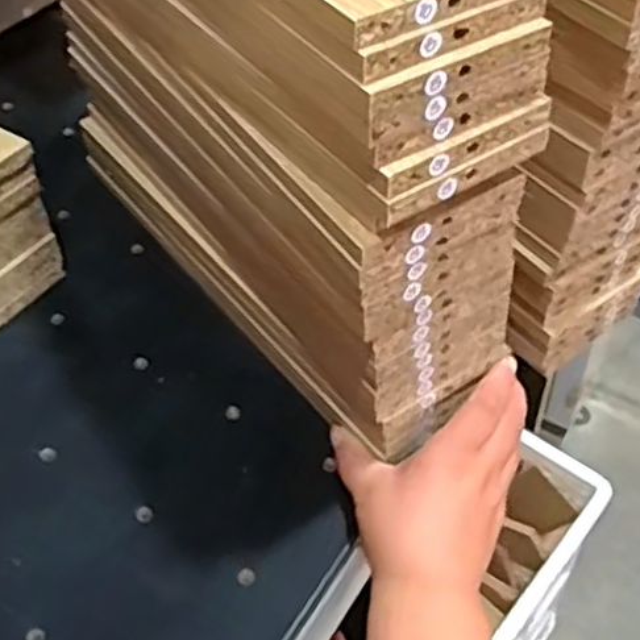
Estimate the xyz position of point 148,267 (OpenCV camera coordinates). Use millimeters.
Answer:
(-124, -39, 634)

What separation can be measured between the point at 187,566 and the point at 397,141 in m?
0.275

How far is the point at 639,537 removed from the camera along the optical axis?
4.715ft

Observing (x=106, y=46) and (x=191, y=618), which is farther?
(x=106, y=46)

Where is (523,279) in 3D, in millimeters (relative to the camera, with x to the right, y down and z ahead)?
(119, -24, 501)

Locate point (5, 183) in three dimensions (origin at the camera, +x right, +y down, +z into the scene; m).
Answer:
(-0.201, -0.089, 0.560)

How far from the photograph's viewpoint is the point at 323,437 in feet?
1.743

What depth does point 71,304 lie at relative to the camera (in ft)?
2.012

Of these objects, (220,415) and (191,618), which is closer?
(191,618)

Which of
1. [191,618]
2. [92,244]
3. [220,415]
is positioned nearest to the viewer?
[191,618]

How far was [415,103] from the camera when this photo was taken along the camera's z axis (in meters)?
0.327

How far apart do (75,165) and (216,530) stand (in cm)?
35.7

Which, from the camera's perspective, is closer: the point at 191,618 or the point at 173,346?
the point at 191,618

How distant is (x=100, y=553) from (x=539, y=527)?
32.17 inches

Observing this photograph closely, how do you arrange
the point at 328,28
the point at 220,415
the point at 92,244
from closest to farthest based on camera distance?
1. the point at 328,28
2. the point at 220,415
3. the point at 92,244

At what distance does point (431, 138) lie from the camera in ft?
1.133

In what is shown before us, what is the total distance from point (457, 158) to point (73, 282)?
0.361 meters

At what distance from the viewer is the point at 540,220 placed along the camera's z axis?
0.482m

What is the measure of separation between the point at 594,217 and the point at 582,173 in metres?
0.042

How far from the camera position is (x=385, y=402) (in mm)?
457

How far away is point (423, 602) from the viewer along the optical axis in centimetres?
41.9

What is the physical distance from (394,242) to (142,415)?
0.244m

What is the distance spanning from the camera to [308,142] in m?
0.381
